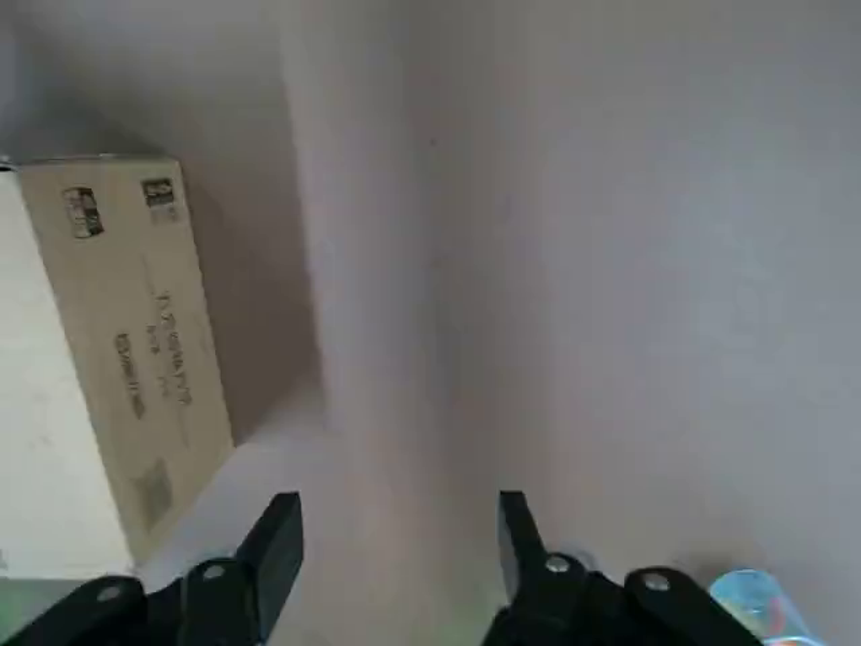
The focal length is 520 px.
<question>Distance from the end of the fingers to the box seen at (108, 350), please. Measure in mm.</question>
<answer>About 368 millimeters</answer>
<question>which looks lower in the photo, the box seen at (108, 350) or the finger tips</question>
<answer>The finger tips</answer>
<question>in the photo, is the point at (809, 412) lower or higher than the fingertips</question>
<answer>Higher</answer>
